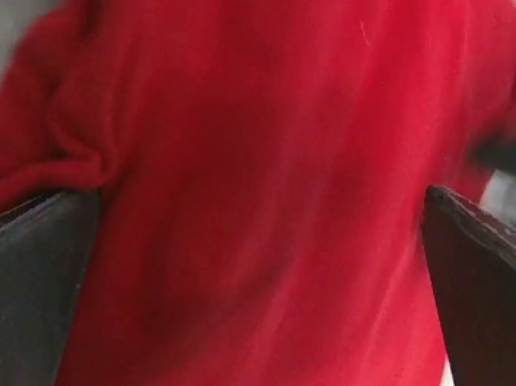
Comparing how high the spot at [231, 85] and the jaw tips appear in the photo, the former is higher.
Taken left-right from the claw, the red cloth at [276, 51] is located 0.4 cm to the right.
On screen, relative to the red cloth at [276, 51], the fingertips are lower.
